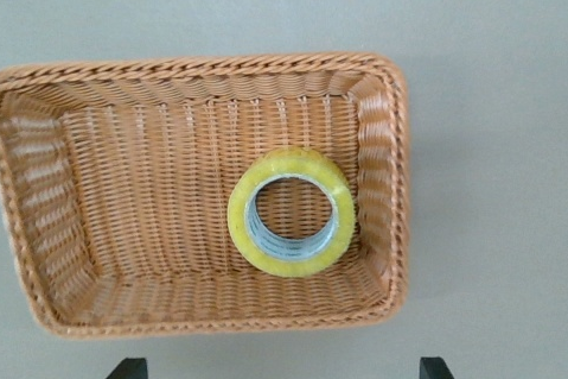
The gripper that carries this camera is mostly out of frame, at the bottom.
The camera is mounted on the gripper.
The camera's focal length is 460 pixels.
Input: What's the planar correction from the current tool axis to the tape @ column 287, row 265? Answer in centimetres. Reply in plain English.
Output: The gripper should go 1.4 cm left and 2.3 cm down.
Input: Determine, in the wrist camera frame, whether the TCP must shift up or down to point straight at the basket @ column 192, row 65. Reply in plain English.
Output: Needs to go up.
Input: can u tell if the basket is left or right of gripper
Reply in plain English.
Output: Hmm, left.
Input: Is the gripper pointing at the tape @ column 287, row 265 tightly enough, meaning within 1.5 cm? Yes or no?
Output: No
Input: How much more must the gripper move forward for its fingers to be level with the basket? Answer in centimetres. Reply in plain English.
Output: About 20.6 cm, forward only.
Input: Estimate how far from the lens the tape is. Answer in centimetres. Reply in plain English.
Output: Somewhere near 41.1 cm.
